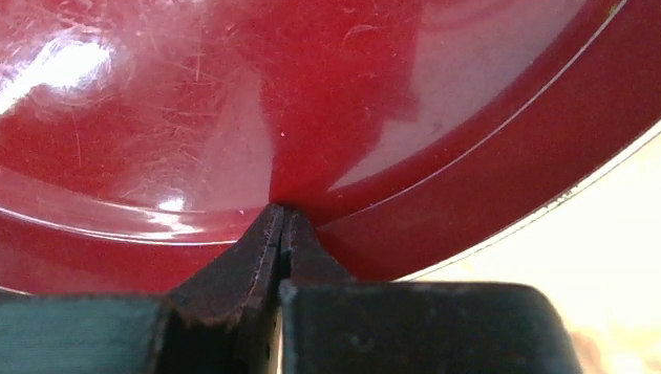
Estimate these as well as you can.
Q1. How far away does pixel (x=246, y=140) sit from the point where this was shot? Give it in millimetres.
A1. About 133 millimetres.

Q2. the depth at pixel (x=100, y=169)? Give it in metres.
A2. About 0.140 metres.

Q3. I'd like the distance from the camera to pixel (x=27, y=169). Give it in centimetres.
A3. About 14.1 centimetres.

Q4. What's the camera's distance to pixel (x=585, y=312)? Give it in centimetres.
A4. About 17.8 centimetres.

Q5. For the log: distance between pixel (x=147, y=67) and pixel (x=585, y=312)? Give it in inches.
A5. About 7.0 inches.

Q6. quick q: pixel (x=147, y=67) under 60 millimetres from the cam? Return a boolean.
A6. False

